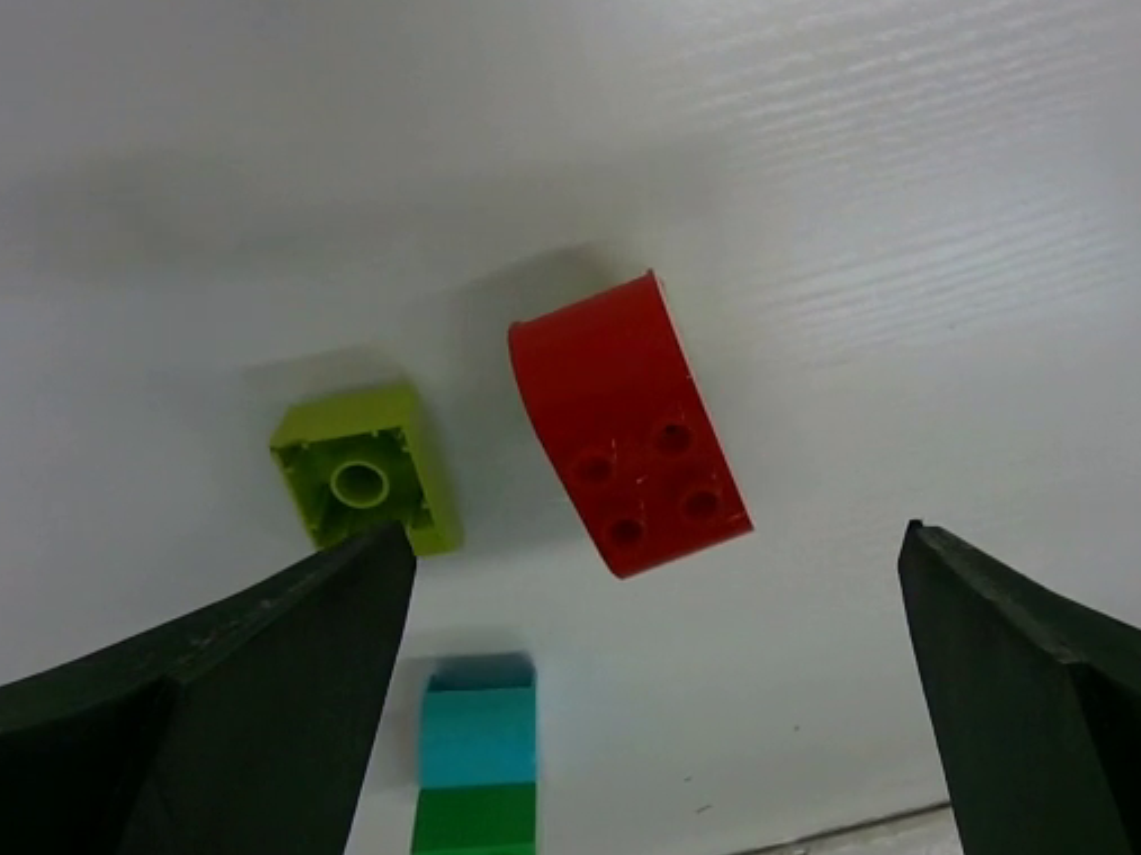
To head to the red lego @ [602, 372], should the small green brick @ [471, 851] move down or up in the image?
up
Does the red lego @ [602, 372] span less than 0.01m in width? Yes or no?
no
